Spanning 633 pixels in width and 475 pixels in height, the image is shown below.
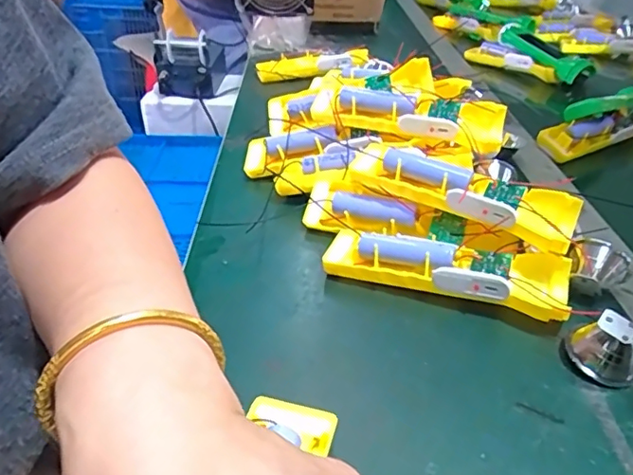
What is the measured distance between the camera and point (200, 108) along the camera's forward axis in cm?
112.6

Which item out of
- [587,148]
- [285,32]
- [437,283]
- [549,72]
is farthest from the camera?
[285,32]

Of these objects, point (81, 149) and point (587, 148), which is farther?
point (587, 148)

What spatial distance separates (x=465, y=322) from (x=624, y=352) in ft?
0.309

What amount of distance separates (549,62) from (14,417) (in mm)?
763

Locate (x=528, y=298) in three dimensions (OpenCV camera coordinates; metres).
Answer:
(0.132, 0.038, 0.333)

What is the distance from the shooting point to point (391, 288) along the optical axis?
0.375 metres

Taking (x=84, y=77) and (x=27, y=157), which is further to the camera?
(x=84, y=77)

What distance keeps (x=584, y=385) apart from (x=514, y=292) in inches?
2.59

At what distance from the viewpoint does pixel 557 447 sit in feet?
0.897

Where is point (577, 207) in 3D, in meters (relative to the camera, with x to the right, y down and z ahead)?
(0.182, -0.021, 0.369)

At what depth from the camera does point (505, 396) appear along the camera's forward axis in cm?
30.1

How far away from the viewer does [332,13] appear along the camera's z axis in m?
0.946

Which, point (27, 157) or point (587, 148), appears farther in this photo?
point (587, 148)

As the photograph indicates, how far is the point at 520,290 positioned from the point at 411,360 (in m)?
0.081

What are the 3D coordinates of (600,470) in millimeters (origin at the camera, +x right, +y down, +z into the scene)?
(139, 114, 262)

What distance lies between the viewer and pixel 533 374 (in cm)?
31.2

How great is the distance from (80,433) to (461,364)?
22.1 cm

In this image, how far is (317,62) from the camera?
738mm

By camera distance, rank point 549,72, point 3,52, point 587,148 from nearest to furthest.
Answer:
point 3,52, point 587,148, point 549,72

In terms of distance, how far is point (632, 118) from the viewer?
59.9 centimetres

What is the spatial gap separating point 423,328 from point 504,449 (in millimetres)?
95

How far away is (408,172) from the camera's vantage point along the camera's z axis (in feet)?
1.299
